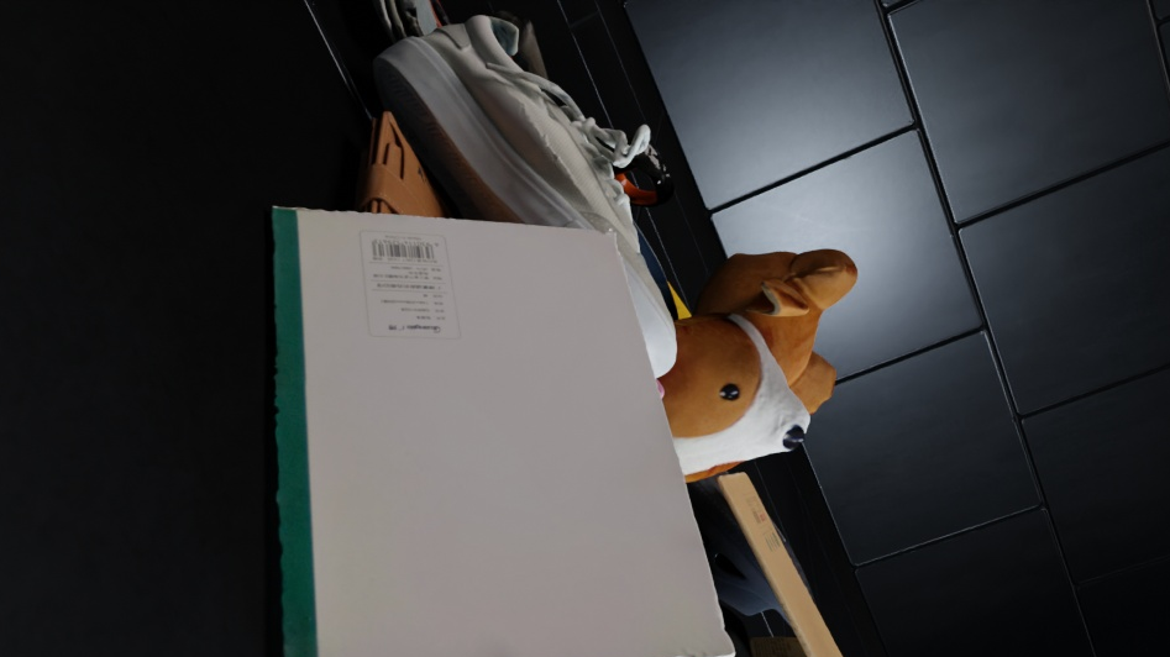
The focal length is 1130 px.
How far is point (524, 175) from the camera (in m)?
0.56
